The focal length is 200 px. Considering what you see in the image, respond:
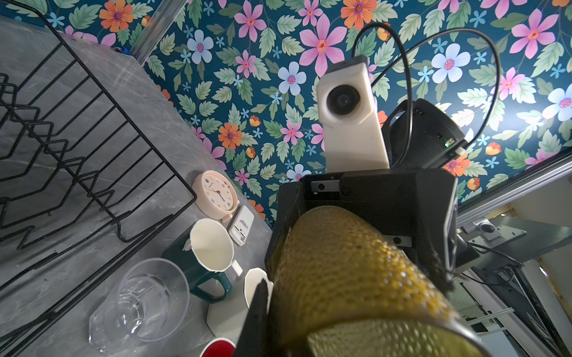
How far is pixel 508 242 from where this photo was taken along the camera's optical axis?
22.22 inches

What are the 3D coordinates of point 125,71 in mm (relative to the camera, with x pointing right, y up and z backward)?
(-404, 278, -543)

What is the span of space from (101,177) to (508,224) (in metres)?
1.071

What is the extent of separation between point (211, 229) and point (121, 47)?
0.633 m

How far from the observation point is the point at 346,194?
16.4cm

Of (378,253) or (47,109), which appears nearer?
(378,253)

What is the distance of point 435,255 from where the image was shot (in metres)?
0.089

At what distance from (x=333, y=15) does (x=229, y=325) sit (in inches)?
28.47

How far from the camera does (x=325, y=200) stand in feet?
0.597

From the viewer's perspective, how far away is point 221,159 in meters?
0.742

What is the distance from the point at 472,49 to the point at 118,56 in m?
0.942

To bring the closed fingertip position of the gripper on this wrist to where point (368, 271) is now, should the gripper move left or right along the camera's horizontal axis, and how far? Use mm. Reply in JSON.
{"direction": "right", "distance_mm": 30}

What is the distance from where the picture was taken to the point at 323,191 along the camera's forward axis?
18.1cm

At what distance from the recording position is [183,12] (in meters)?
0.604

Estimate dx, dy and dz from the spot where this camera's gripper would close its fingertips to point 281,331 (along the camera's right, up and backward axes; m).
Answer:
(0.003, 0.007, 0.032)

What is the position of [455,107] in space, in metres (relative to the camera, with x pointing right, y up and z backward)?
(0.510, 0.194, -0.564)

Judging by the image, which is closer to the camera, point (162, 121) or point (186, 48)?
point (162, 121)

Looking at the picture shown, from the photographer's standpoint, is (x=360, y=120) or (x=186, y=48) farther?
(x=186, y=48)

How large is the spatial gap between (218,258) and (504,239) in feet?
2.624

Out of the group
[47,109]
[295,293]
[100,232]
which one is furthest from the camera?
[47,109]

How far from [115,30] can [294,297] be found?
781mm

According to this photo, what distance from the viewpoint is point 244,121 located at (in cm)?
68.3

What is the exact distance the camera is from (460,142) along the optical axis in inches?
7.63

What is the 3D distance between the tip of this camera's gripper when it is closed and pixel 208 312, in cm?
33.1

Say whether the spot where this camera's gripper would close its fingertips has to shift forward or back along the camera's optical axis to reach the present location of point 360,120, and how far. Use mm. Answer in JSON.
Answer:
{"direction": "forward", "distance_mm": 44}

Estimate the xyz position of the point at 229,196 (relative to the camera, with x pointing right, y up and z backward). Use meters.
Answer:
(-0.126, -0.041, -0.566)

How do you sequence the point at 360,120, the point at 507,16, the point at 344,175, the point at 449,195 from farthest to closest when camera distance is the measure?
the point at 507,16
the point at 344,175
the point at 360,120
the point at 449,195
